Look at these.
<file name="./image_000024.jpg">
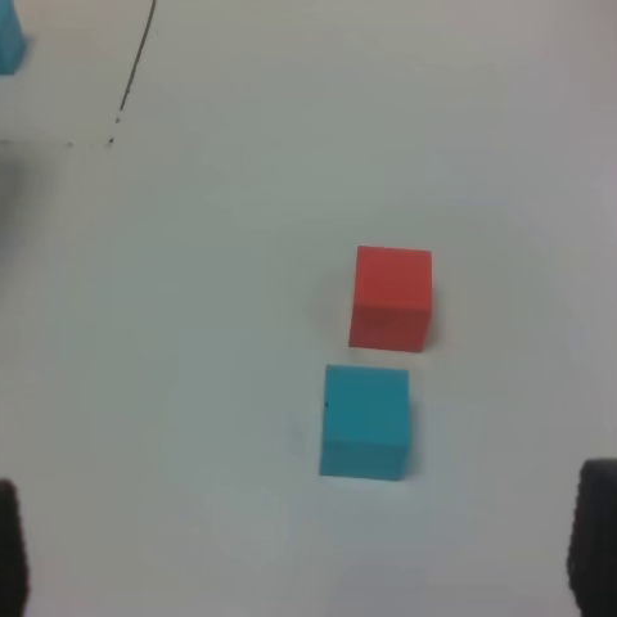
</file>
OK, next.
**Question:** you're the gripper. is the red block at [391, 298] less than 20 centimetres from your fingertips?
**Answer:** no

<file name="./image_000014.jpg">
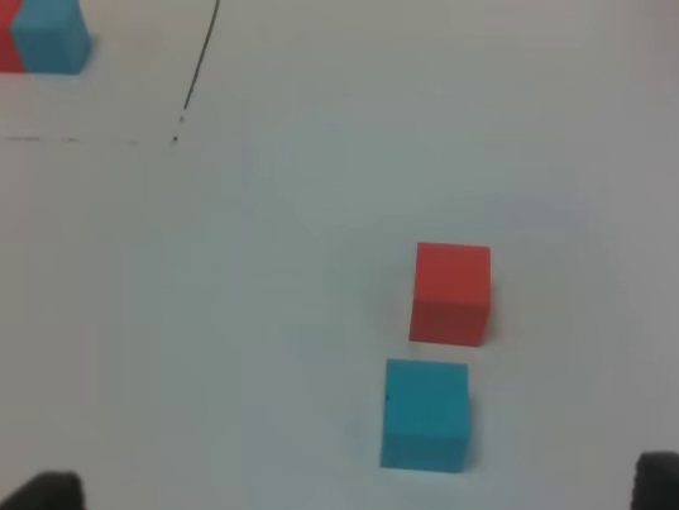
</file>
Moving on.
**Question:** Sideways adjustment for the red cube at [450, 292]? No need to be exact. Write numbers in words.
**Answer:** right by six centimetres

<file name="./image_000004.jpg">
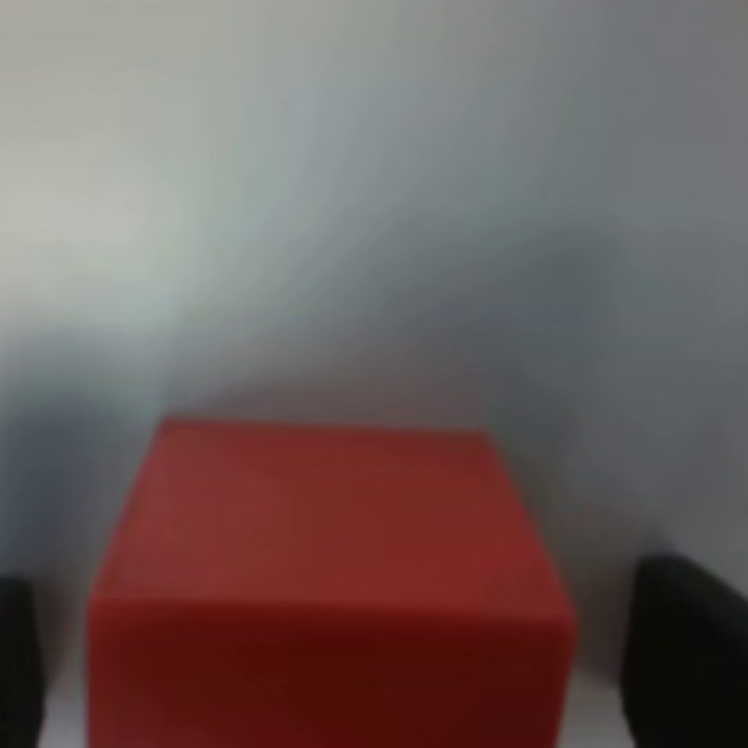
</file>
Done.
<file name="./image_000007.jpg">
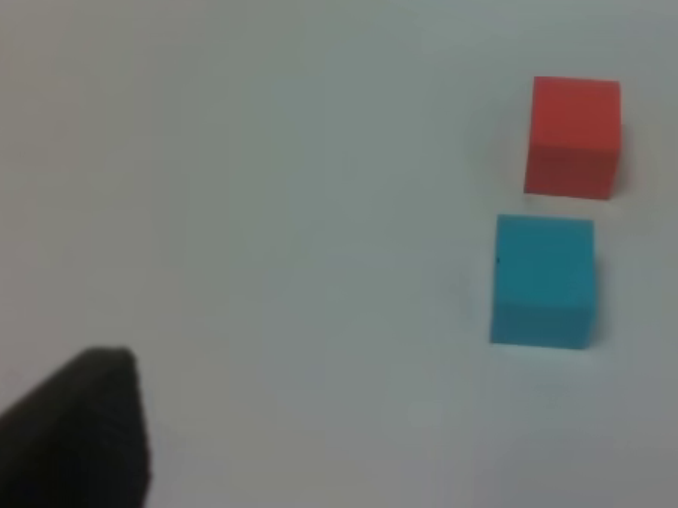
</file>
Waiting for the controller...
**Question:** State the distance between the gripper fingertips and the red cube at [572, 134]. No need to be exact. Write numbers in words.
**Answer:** twenty-eight centimetres

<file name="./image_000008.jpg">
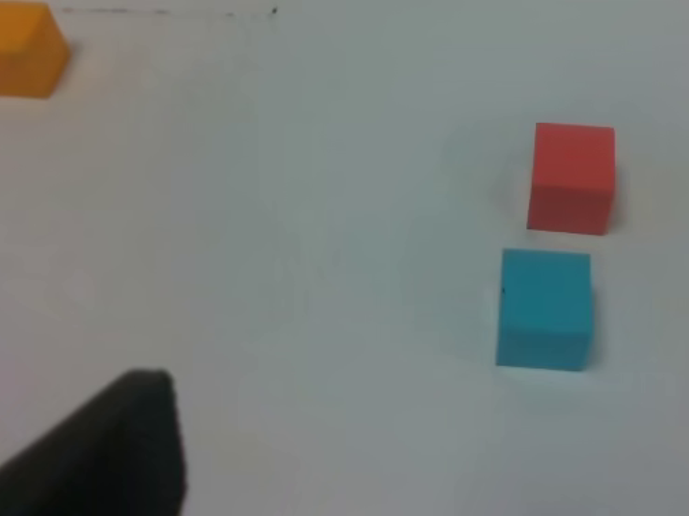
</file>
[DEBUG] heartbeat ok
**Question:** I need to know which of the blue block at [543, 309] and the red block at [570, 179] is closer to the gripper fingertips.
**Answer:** the blue block

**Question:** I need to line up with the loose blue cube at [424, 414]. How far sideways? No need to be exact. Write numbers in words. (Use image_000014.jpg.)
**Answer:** right by four centimetres

